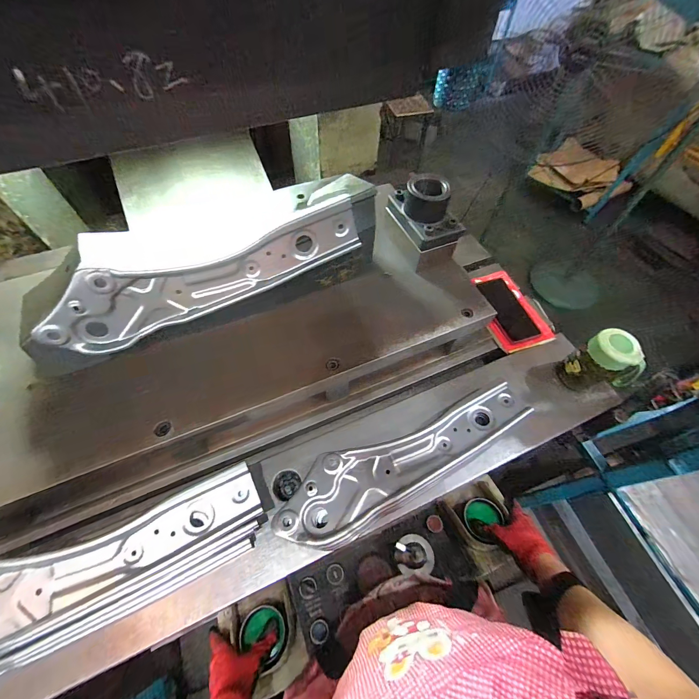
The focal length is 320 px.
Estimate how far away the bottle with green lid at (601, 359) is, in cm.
55.8
